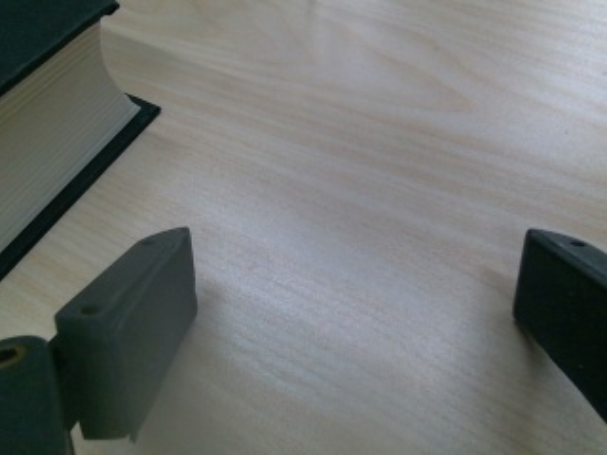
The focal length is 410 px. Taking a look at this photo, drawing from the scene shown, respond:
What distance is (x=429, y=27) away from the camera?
153 millimetres

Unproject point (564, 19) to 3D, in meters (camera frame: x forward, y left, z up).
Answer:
(0.153, -0.100, 0.080)

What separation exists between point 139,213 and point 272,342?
54 millimetres

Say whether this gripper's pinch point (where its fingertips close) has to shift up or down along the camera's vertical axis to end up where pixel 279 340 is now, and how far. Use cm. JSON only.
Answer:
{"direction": "down", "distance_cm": 2.1}

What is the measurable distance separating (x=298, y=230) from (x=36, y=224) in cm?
7.2

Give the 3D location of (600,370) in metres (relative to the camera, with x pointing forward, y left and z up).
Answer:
(0.065, -0.048, -0.023)

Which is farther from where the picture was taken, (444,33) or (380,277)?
(444,33)

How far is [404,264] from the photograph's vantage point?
10.8 cm

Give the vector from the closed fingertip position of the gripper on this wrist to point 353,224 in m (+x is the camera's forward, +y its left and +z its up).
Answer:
(0.002, -0.001, 0.007)

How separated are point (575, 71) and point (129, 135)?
15.2cm

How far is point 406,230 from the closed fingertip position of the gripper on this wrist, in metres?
0.017

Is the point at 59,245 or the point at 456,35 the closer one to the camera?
the point at 59,245

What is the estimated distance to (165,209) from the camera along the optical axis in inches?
4.68

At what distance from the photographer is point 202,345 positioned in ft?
0.328

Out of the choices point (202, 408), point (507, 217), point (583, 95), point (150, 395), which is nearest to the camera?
point (150, 395)

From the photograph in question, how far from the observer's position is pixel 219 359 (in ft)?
0.322

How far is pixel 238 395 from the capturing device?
0.094 meters

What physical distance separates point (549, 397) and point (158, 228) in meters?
0.106

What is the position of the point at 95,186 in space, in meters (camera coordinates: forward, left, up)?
(0.123, 0.061, 0.012)

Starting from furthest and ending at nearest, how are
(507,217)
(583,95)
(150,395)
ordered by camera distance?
(583,95) > (507,217) > (150,395)

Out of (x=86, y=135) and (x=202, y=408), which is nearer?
(x=202, y=408)

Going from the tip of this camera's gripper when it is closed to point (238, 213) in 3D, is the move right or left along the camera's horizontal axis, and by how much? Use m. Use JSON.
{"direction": "left", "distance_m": 0.031}

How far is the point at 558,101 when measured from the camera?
0.438ft

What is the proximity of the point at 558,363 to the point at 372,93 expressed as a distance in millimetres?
97

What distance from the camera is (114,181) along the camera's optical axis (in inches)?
4.88

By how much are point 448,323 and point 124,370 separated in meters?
0.073

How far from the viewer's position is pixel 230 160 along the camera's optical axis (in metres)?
0.126
